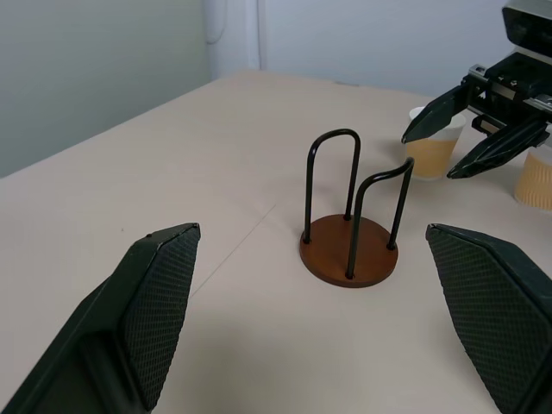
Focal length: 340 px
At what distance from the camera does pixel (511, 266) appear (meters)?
About 0.069 m
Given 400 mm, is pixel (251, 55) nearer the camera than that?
Nope
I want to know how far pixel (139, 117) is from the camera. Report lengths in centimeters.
About 63.5 cm
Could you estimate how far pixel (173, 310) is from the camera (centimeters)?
About 8.1 cm
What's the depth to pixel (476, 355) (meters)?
About 0.078 m
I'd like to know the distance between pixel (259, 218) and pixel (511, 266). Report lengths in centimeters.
About 32.7 cm
